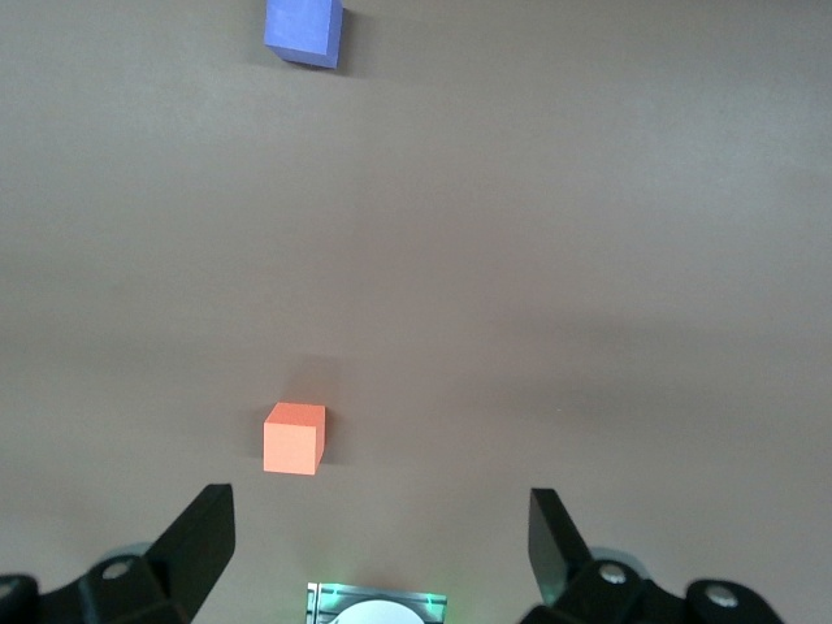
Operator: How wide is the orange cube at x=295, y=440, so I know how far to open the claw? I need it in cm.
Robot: Roughly 7.5 cm.
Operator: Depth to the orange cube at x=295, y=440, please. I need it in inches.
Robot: The camera is 22.6 in from the orange cube at x=295, y=440.
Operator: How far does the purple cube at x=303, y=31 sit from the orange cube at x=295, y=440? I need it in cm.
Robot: They're about 42.4 cm apart.
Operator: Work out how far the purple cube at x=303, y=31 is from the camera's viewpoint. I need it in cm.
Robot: 46.7 cm.
